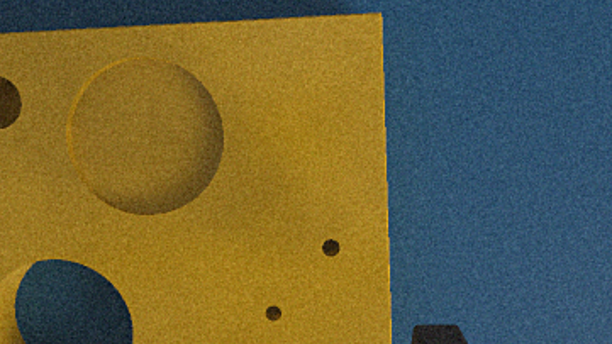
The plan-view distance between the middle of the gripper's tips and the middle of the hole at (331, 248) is 0.04 metres.
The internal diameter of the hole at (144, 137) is 0.04 metres.
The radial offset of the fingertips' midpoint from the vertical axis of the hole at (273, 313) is 0.02 metres.
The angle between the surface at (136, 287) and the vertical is 90°.
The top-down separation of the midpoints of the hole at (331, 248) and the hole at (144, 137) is 0.06 metres.
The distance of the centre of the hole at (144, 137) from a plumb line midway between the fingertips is 0.05 metres.
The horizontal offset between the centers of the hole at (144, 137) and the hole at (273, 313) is 0.06 metres.
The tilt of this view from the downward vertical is 5°.
